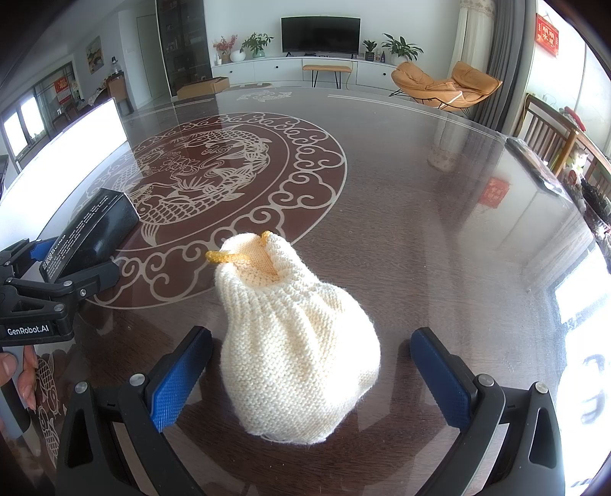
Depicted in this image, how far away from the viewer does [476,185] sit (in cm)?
20.0

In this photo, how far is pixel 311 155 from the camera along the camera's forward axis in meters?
0.217

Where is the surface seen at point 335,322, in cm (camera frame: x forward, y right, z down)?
(7.9, 0.9, 2.1)

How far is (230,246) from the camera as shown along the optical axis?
118 millimetres

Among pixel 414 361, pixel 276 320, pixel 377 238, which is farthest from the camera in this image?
pixel 377 238

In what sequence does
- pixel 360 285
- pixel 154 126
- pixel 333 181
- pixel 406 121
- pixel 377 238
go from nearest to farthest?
pixel 360 285 < pixel 377 238 < pixel 333 181 < pixel 406 121 < pixel 154 126

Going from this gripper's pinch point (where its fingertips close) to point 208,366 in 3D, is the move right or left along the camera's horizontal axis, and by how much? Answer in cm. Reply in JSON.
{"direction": "left", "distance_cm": 5.3}

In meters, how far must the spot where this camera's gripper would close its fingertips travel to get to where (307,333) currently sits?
0.055

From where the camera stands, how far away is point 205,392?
0.096 meters

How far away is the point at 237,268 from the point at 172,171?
18.6 centimetres

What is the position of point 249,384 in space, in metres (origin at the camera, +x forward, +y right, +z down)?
(0.063, -0.018, 0.037)

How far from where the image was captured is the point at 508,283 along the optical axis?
0.130 metres

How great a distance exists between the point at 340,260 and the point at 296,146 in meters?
0.153

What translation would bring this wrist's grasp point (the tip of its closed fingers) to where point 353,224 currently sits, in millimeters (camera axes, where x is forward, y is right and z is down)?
(31, 30, -63)

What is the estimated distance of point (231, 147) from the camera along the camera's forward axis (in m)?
0.235

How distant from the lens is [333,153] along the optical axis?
0.220m

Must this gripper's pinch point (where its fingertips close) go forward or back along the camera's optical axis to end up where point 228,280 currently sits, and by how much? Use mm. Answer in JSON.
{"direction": "back", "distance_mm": 32}

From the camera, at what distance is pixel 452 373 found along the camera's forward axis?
67 mm

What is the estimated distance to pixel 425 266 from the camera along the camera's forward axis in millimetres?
140

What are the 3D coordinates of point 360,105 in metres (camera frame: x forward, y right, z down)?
(0.331, 0.088, -0.269)

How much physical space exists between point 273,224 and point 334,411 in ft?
0.414

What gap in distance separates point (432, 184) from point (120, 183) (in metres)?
0.358

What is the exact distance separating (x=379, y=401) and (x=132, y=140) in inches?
20.36

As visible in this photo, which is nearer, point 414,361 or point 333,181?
point 414,361

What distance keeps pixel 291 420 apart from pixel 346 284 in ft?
0.280

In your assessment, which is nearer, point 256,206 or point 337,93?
point 256,206

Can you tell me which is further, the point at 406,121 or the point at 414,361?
the point at 406,121
